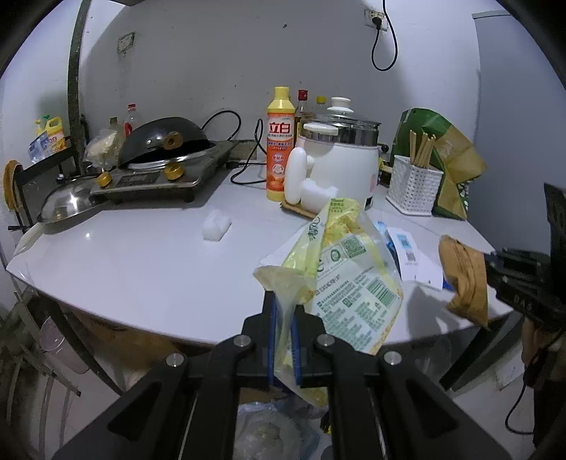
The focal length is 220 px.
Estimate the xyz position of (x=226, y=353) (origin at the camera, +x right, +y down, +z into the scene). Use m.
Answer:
(-0.019, 0.041, 0.071)

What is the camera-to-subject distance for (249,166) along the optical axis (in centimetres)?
68.2

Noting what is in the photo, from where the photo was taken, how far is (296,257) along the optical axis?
13.8 cm

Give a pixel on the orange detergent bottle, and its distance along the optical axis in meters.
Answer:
[279, 152], 0.391 meters

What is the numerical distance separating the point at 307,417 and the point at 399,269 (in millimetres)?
534

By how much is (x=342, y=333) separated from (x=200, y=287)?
0.610 feet

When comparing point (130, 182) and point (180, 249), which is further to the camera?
point (130, 182)

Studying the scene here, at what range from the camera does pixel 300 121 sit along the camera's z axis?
0.379 m

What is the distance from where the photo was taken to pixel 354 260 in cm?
15.9

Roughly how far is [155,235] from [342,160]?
354mm

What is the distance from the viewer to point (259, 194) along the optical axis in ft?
1.588

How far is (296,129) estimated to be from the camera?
0.401 m

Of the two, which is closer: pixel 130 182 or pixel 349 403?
pixel 349 403

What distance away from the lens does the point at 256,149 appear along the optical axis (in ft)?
2.397

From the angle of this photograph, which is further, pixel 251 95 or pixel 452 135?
pixel 251 95

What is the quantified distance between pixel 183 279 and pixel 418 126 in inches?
22.81

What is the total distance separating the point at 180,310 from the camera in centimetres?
22.1

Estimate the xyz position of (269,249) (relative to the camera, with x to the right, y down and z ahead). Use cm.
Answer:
(-1.6, 1.2, 31.9)
